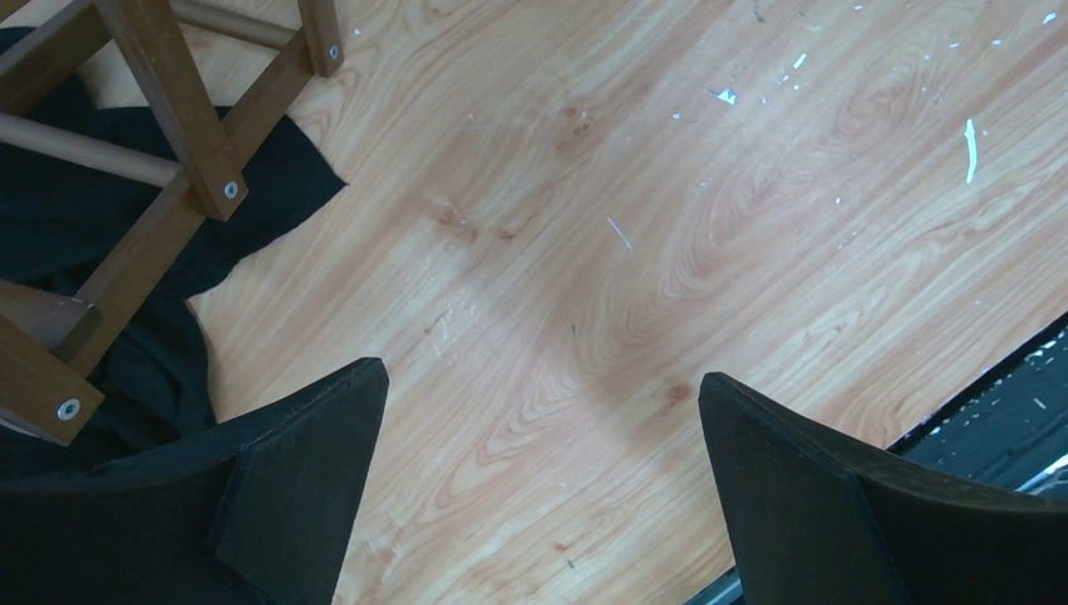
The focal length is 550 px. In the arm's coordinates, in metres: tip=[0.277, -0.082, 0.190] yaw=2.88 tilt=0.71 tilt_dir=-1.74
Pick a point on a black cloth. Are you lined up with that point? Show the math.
Black cloth: pixel (72, 207)
Spot straight below the gripper: (567, 289)
Error right in the picture ≈ -0.251 m
Error up in the picture ≈ 0.044 m
Picture right, in the arm's axes = (cos(yaw), sin(yaw)) = (cos(2.88), sin(2.88)) = (-0.966, 0.259)
Picture up, in the arm's axes = (-sin(yaw), cos(yaw)) = (-0.259, -0.966)
Move = error right · picture right + error up · picture up = -0.251 · (-0.966, 0.259) + 0.044 · (-0.259, -0.966) = (0.231, -0.108) m
Goal = tip + move = (0.277, -0.082) + (0.231, -0.108) = (0.508, -0.190) m
Length of the move = √(0.231² + (-0.108)²) = 0.255 m
Lined up (within 0.02 m)? 0.255 ≥ 0.02, so no
